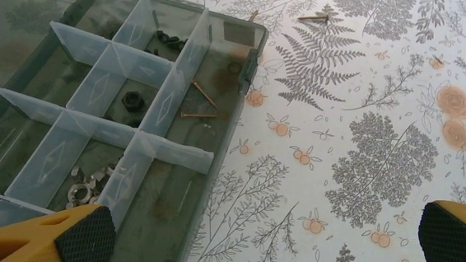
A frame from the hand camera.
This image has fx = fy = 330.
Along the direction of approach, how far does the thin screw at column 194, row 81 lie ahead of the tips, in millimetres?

Approximately 246 millimetres.

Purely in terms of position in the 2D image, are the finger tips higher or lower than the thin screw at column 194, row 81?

The finger tips are lower in the 2D image.

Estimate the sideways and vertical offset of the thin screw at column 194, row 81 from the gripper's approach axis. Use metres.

Go 0.073 metres to the left and 0.059 metres down.

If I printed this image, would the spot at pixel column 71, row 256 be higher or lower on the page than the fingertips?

In the image, the spot at pixel column 71, row 256 appears lower than the fingertips.

